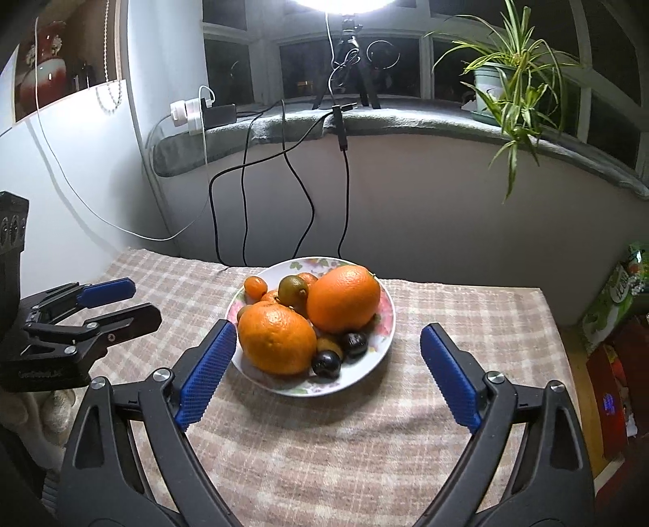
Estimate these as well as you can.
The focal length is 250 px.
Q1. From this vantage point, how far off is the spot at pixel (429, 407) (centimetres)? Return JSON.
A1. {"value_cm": 18.1}

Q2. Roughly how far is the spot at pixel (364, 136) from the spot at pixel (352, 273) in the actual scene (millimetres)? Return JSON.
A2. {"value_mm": 226}

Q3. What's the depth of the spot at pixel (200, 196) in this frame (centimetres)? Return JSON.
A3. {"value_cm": 48.2}

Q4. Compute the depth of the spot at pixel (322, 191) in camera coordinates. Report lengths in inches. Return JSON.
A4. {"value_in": 16.4}

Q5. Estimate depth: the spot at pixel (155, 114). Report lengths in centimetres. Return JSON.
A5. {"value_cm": 44.5}

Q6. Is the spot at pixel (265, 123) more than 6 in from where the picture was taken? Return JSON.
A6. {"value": true}

